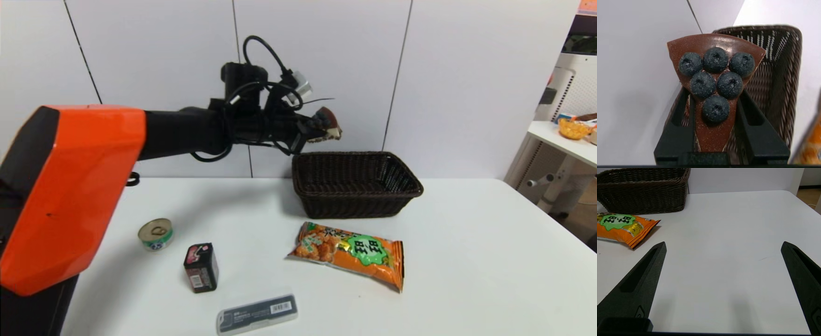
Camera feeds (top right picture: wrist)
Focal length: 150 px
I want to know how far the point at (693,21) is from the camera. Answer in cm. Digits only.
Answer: 44.0
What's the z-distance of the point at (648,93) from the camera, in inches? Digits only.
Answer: 14.1
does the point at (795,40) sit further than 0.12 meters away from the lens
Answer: Yes.
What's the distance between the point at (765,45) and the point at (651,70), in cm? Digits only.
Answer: 27.6
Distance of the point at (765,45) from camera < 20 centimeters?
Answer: No.
